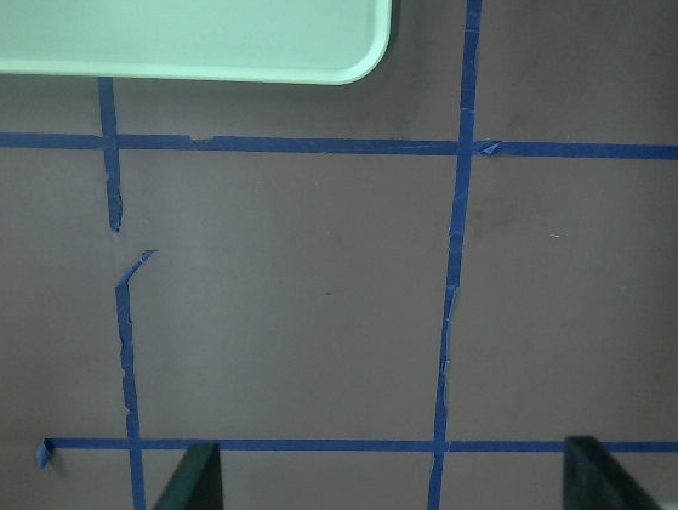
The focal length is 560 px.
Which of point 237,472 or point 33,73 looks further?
point 237,472

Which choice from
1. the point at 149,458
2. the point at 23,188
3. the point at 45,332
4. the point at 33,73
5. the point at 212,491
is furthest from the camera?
the point at 149,458

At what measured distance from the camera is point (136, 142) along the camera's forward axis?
0.39m

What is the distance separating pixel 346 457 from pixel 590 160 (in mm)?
295

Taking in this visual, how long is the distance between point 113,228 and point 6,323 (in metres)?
0.11

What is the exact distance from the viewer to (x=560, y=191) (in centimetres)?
39.9

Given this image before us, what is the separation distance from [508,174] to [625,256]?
0.11 metres

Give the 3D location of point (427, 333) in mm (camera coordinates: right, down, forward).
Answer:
(68, 60, 429)

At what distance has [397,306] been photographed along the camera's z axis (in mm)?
423

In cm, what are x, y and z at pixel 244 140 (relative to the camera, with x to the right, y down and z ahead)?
(-6.5, -7.8, 38.5)

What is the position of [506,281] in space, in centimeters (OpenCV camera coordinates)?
(12.5, 1.9, 41.8)

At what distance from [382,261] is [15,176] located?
263mm

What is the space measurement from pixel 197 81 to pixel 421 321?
23.4 centimetres

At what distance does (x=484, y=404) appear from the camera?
448mm

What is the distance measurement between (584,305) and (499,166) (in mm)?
128

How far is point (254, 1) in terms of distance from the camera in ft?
1.18

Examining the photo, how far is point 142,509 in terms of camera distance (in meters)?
0.47

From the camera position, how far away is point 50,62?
1.194ft

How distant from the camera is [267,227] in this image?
40.4 cm

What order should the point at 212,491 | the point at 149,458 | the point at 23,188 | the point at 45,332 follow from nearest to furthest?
the point at 212,491, the point at 23,188, the point at 45,332, the point at 149,458

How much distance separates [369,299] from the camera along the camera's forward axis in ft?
1.38

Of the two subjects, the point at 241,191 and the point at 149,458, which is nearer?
the point at 241,191

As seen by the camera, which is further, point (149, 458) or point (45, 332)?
point (149, 458)
